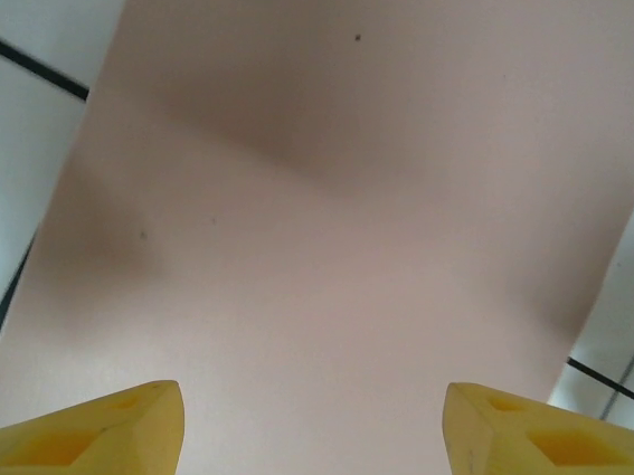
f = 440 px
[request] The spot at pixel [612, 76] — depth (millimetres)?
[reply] The depth is 201 mm.
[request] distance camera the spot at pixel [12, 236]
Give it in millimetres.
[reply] I'd estimate 120 mm.
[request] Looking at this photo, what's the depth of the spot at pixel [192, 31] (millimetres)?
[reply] I'd estimate 128 mm.
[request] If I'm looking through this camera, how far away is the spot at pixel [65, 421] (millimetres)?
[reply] Maybe 71 mm.
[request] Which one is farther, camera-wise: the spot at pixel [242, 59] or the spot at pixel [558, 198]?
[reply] The spot at pixel [558, 198] is further away.
